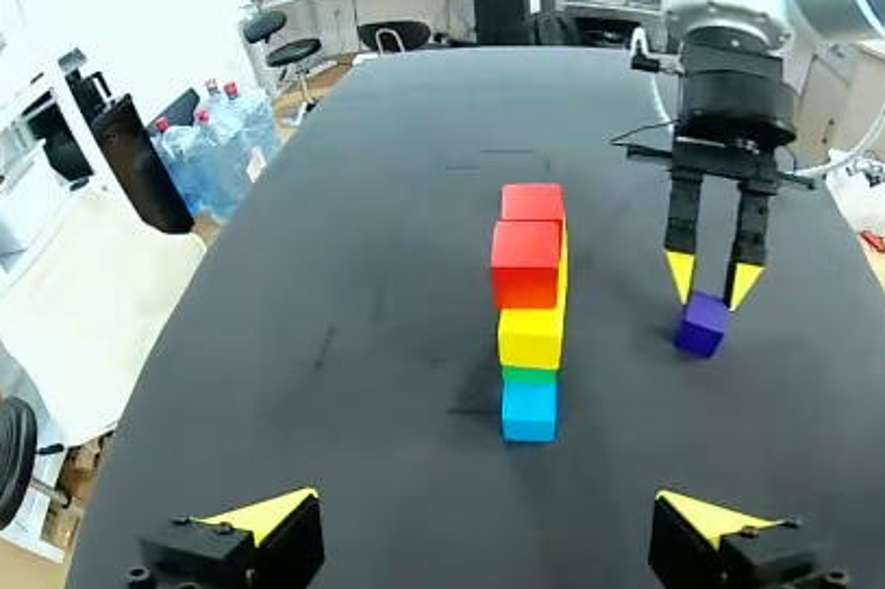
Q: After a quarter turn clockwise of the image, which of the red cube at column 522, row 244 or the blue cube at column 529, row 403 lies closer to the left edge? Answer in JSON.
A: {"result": "the blue cube"}
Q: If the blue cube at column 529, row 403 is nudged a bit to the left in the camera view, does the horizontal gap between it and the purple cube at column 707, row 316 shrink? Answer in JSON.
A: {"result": "no"}
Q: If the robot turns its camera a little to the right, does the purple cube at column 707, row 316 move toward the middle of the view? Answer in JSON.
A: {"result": "yes"}
